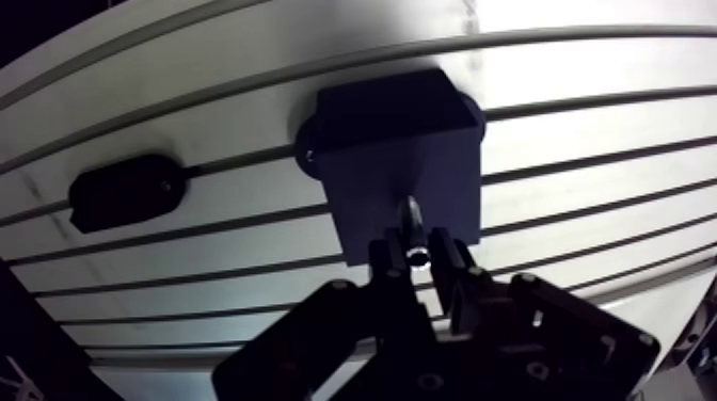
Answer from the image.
Operator: Which is the closer of the two, the surface at [242, 303] or the black holder near [126, 190]?
Robot: That's the black holder near [126, 190].
Operator: The surface at [22, 57] nearer to the lens than the surface at [173, 306]? Yes or no?
Robot: Yes
Operator: How far apart are the surface at [508, 276] and the black holder near [126, 190] in real space, point to point, in mm?
Robot: About 317 millimeters apart.
Operator: Looking at this photo, what's the depth of the surface at [508, 276], in mm?
Robot: Somewhere near 338 millimeters.
Operator: In terms of distance to the camera, which is greater: the surface at [235, 237] or the surface at [371, 71]?
Robot: The farther one is the surface at [235, 237].
Operator: What is the distance between the camera and the surface at [115, 337], in mm?
Robot: Around 396 millimeters.
Operator: Any idea how far the surface at [242, 303] is from the surface at [173, 306], in mm?
Robot: It's about 72 millimeters.
Operator: Q: distance between the surface at [371, 71] and the surface at [115, 337], in mm?
Robot: The distance is about 394 millimeters.
